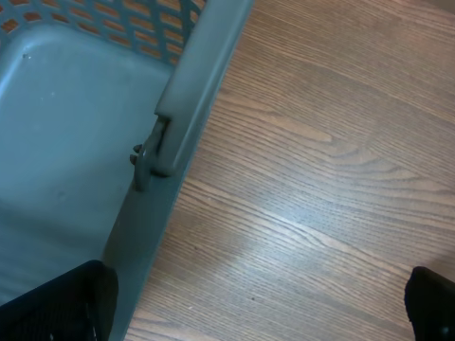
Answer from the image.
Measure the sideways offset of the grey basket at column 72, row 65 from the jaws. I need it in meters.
0.230 m left or so.

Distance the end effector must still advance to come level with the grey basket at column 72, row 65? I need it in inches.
12.8 in more.

